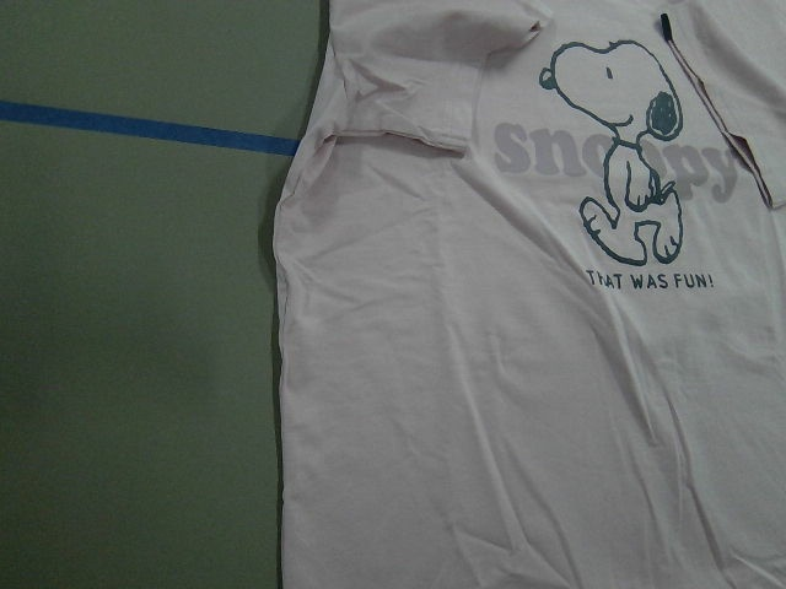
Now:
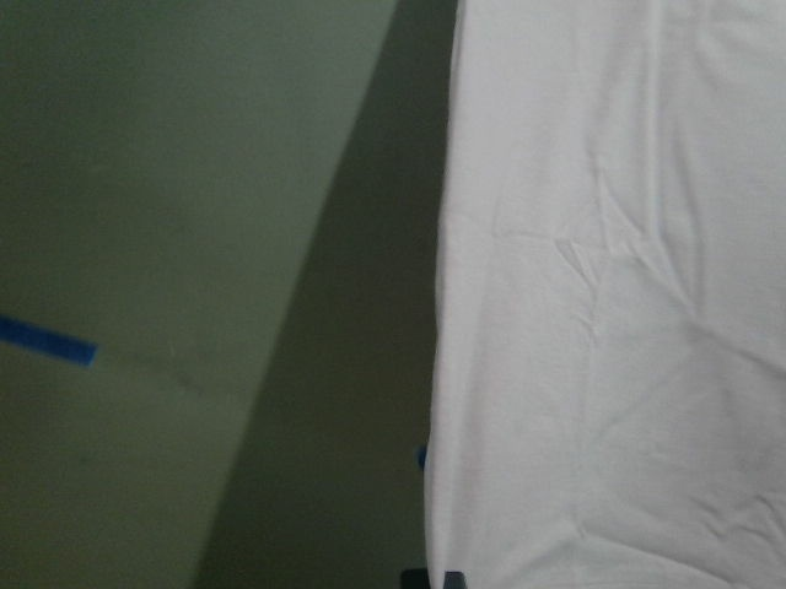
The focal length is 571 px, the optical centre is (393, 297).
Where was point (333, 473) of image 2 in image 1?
out of view
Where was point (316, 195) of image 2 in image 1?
out of view
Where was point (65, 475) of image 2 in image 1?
out of view
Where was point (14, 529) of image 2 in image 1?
out of view
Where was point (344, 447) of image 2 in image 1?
out of view
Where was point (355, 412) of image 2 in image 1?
out of view
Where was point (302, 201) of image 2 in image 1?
out of view
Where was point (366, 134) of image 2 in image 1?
out of view
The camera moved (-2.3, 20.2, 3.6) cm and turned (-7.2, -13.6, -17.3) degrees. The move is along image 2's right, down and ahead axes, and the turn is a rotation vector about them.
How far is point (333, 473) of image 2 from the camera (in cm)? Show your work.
Match in image 1: out of view, so can't triangulate
Depth ≈ 26.5 cm
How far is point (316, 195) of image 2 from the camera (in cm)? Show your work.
Match in image 1: out of view, so can't triangulate
Depth ≈ 26.2 cm
